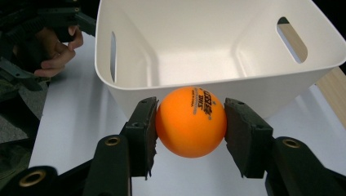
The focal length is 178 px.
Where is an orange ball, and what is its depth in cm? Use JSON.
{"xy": [190, 122], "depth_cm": 7.2}
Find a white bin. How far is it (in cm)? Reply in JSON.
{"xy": [220, 45], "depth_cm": 35.9}
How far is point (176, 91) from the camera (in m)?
0.09
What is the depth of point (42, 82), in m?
0.30
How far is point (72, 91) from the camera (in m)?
0.33
